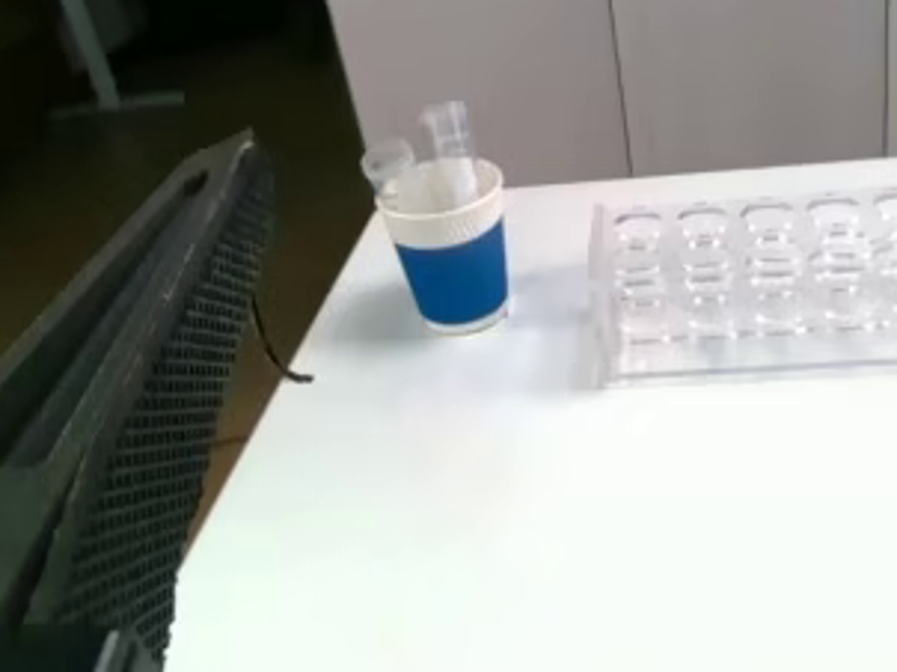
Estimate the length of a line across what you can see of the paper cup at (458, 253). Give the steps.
Real size ≈ 6.5 cm
Endpoints: (404, 275), (504, 235)
Apparent size = √((504 − 404)² + (275 − 235)²) = 108 px
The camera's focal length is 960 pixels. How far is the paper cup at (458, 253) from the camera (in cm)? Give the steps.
Distance = focal length × real size / apparent size = 960 × 6.5 / 108 = 57.8 cm
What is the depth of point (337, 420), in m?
0.550
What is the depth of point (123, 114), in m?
3.410
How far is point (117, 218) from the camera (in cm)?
267.6
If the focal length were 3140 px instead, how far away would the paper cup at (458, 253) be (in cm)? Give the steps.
Distance = focal length × real size / apparent size = 3140 × 6.5 / 108 = 189.0 cm
